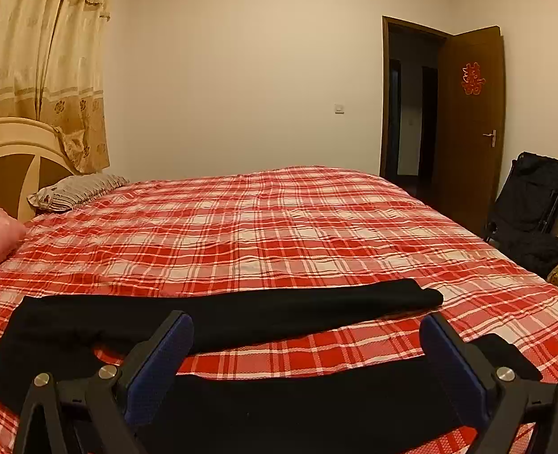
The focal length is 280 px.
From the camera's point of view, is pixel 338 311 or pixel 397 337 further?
pixel 338 311

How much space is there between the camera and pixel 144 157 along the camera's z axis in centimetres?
226.2

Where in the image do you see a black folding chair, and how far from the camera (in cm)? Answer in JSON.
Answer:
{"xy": [529, 212], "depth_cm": 136.3}

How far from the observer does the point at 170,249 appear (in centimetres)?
68.5

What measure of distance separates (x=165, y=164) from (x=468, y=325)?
2.50 m

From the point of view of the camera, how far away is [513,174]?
1600mm

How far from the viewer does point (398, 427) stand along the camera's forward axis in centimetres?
19.1

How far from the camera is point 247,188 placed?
4.148 ft

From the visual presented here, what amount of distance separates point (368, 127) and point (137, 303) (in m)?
2.48

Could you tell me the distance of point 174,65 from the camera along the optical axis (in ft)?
6.58

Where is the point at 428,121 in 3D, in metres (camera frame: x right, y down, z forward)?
(2.378, -1.736, 3.730)

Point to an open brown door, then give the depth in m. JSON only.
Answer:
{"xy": [471, 123], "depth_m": 2.029}

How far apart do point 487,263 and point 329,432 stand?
54.3cm

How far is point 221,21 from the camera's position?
191.5 centimetres

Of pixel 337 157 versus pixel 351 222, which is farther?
pixel 337 157

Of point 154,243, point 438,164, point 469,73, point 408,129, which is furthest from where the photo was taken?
point 408,129

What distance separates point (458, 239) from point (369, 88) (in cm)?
211.3

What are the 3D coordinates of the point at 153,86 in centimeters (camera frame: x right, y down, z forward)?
(-114.7, -125.3, 204.7)

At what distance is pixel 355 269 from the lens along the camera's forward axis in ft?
1.83
